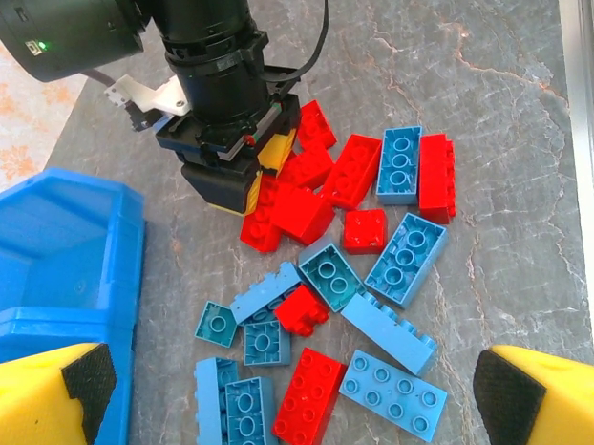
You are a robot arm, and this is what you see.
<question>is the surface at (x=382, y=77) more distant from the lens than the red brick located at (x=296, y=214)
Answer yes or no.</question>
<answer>yes</answer>
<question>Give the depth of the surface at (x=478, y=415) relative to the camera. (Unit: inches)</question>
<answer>9.3 in</answer>
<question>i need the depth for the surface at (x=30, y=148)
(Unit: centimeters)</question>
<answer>59.4 cm</answer>
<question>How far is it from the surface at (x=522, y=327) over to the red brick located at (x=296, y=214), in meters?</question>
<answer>0.182 m</answer>
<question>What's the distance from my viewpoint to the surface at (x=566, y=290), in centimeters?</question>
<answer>24.5 cm</answer>
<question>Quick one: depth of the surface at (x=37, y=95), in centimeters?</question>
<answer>60.3 cm</answer>
